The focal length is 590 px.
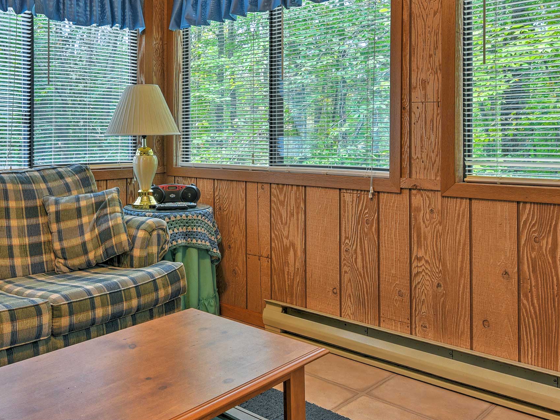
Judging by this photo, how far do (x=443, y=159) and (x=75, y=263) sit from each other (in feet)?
6.07

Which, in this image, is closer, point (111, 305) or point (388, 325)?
point (111, 305)

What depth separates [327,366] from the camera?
3190 millimetres

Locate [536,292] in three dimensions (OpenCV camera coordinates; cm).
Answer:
(106, 33, 277)

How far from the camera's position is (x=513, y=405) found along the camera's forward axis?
2.83 m

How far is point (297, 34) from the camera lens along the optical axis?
3446 mm

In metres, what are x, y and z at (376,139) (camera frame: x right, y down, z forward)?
(0.49, -0.38, 3.18)

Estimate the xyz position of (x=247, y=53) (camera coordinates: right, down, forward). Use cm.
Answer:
(-21, -101, 368)

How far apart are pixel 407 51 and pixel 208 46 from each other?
1441 mm

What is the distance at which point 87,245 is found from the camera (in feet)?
9.45

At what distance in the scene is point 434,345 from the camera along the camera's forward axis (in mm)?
3076

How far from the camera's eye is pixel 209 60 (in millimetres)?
3860

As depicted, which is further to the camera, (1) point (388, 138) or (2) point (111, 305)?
(1) point (388, 138)

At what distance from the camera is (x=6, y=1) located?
307cm

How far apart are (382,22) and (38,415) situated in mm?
2508

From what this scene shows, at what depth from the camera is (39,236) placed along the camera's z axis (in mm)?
2833

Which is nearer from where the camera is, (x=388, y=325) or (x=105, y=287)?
(x=105, y=287)

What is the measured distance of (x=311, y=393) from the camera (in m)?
2.82

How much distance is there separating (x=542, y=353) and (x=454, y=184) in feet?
2.56

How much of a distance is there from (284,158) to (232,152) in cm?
42

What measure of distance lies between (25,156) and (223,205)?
4.26 ft
